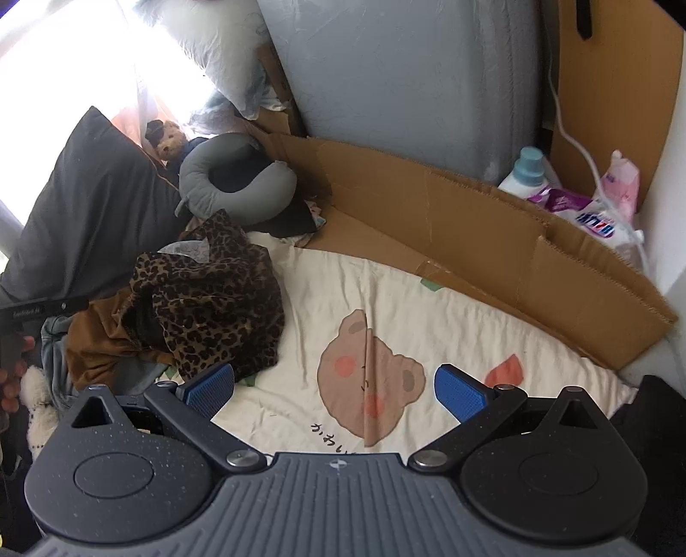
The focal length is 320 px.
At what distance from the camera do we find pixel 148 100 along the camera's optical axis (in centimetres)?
58.3

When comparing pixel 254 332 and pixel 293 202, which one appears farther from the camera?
pixel 293 202

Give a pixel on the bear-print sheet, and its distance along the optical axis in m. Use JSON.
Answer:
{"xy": [369, 376], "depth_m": 0.523}

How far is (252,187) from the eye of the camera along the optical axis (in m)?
0.67

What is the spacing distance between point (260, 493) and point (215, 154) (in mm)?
814

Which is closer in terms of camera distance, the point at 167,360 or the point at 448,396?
the point at 448,396

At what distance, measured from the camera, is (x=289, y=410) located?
1.730 ft

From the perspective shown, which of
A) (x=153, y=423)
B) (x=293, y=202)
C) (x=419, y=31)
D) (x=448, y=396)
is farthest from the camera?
(x=293, y=202)

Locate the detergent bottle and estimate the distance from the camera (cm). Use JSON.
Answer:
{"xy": [524, 171], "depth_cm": 44.6}

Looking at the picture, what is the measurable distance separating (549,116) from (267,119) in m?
0.66

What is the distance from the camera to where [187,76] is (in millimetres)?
639

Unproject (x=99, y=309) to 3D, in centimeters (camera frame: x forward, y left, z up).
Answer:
(57.2, 56.3, -3.3)

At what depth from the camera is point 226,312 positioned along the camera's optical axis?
54.5 centimetres

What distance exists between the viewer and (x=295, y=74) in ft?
1.74

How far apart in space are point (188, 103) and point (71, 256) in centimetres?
47.8

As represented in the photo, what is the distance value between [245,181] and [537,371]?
2.356 ft

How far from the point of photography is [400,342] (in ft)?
1.78

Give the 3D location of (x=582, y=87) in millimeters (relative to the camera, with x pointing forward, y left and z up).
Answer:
(400, -464, 408)

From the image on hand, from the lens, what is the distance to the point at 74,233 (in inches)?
21.74
